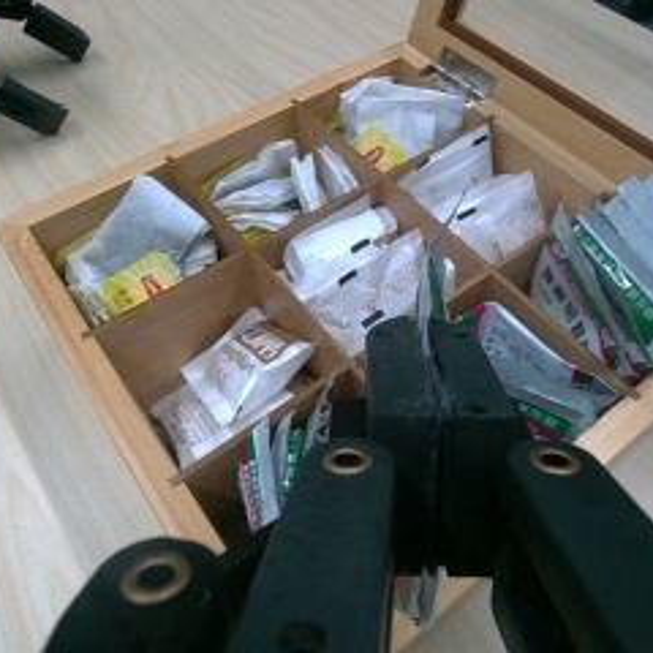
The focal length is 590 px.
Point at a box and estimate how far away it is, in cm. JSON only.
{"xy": [559, 140], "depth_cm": 27.8}
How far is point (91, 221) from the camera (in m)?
0.266
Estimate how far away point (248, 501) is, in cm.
18.4
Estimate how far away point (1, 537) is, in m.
0.249
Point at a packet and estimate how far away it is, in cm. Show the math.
Location: (238, 374)
Edge pixels: (205, 403), (283, 332)
Apparent span = √((283 - 205)² + (403 - 332)²) = 105 px
Actual span ≈ 4.3 cm
Depth = focal length × actual span / apparent span = 590 × 4.3 / 105 = 24.2 cm
